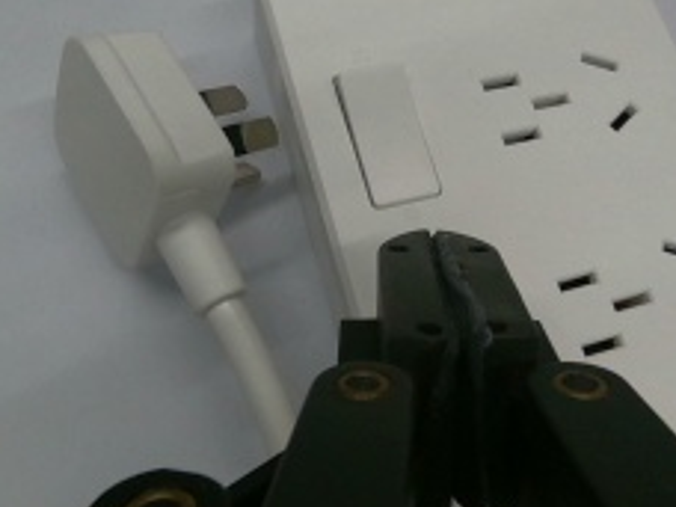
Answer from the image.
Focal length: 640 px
The real width of the rocker switch is roughly 0.5 inches.
From where the picture was taken, the strip is about 5.1 inches away.
